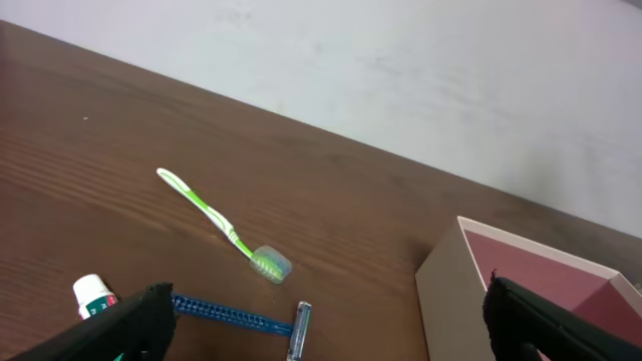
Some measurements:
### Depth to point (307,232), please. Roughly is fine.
Close to 0.36 metres.

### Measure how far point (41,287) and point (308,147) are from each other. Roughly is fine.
I get 0.37 metres.

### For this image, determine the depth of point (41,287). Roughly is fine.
Estimated at 0.22 metres.

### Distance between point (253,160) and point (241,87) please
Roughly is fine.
Looks like 0.20 metres.

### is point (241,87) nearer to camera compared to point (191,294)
No

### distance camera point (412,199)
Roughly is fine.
Looks like 0.51 metres.

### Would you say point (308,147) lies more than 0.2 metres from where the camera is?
Yes

